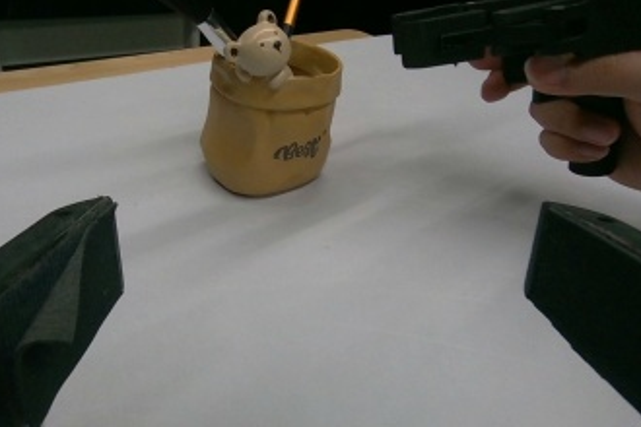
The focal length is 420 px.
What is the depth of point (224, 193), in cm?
26.5
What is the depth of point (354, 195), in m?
0.281
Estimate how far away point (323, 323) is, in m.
0.193
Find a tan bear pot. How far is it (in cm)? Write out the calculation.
Location: (267, 131)
Edges: (209, 109), (330, 127)
Span in the image = √((330 − 209)² + (127 − 109)²) = 122 px
True span ≈ 7.4 cm
Distance from the camera = focal length × true span ÷ span in the image = 420 × 7.4 ÷ 122 = 25.5 cm
